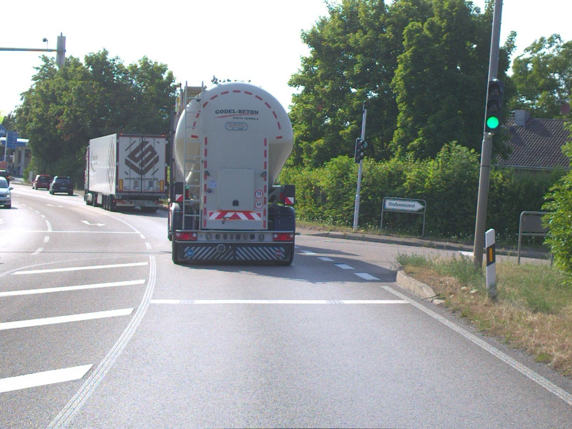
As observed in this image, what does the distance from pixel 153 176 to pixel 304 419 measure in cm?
5383

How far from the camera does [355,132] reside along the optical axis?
5174 centimetres

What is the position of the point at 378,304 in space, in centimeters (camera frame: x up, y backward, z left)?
(-124, -1702, -129)

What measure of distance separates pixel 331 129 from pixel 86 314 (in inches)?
1615

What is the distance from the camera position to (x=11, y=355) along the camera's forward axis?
445 inches

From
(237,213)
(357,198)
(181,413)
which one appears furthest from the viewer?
(357,198)

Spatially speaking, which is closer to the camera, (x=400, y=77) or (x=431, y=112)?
(x=431, y=112)

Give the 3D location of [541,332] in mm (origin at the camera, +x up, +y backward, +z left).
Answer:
(-1253, -13102, -2738)

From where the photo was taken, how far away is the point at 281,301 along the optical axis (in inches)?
675

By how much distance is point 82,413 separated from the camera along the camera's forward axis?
8.43 meters

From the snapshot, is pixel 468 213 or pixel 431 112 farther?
pixel 431 112

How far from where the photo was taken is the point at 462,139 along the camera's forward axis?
46.8m

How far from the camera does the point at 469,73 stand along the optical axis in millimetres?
47821

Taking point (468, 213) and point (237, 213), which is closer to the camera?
point (237, 213)

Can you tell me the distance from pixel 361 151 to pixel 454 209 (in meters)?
11.6

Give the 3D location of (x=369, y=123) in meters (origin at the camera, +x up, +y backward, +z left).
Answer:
(3.81, -51.87, -3.53)

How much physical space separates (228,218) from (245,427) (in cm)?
1659

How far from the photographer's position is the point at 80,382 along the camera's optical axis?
982cm

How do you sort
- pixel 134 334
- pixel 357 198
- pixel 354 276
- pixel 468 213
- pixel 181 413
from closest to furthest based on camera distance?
pixel 181 413 < pixel 134 334 < pixel 354 276 < pixel 468 213 < pixel 357 198

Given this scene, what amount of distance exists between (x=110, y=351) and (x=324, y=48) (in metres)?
45.8

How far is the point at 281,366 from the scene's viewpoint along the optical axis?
10791 mm

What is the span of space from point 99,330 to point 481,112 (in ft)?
120

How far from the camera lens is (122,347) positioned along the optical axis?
39.3ft
